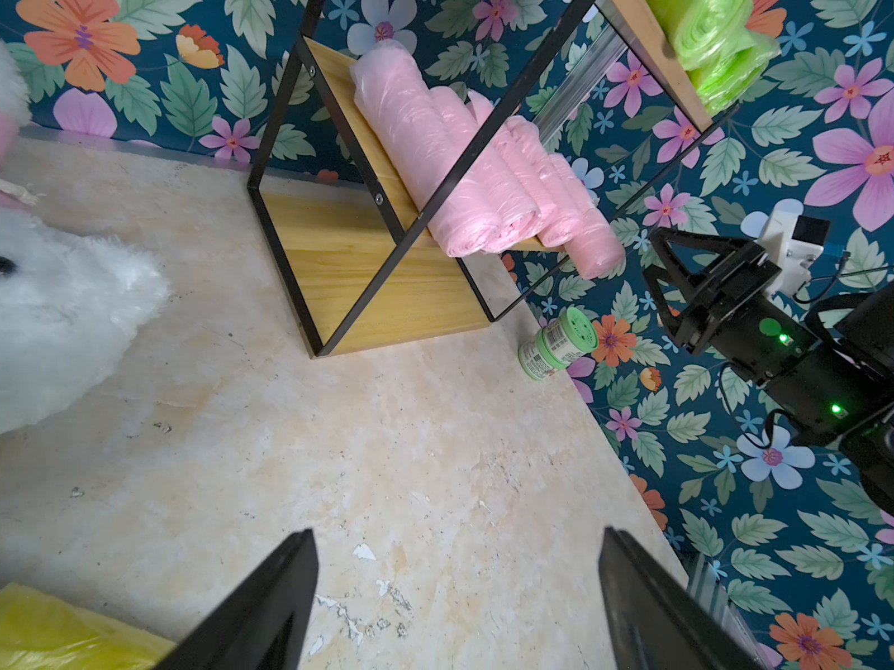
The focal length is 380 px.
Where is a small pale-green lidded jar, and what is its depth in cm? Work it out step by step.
Position in the image: (557, 342)
Edges: (521, 366), (591, 322)
Span in pixels = √((591 - 521)² + (366 - 322)²) = 83 px
True span ≈ 12.2 cm
Distance from the camera = focal length · true span / span in pixels = 380 · 12.2 / 83 = 55.9 cm
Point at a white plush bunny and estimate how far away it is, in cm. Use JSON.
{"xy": [23, 313], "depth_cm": 18.5}
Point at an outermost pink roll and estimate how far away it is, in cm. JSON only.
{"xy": [591, 249], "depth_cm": 41.8}
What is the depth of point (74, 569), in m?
0.214
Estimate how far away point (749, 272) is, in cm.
29.8
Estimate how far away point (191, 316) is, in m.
0.322
